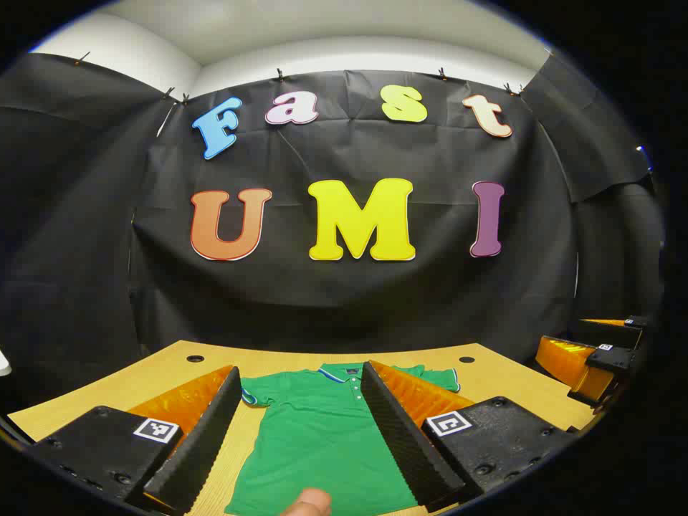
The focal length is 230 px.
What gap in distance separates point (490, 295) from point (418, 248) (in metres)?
0.367

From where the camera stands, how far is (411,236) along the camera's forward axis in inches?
31.40

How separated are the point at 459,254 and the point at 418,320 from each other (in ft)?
1.042

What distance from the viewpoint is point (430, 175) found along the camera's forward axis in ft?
2.601

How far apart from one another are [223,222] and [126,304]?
0.593m

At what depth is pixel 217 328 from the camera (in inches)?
28.87

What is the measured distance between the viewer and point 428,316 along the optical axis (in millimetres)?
814

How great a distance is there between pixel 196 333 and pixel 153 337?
23.7 cm

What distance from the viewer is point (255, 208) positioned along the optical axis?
0.765 m

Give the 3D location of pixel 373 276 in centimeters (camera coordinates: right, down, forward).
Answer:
(10.4, 7.1, 78.9)

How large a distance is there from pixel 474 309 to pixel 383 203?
0.576 m

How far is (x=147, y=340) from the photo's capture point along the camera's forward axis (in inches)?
25.75

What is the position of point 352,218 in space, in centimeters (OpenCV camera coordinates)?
(3.4, -15.5, 78.4)

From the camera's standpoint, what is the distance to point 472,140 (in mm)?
782

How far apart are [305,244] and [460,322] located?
0.686m

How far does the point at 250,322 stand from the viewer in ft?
2.460

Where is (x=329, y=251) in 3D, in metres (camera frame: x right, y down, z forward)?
(-0.049, -0.023, 0.774)

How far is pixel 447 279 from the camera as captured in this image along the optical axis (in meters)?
0.806
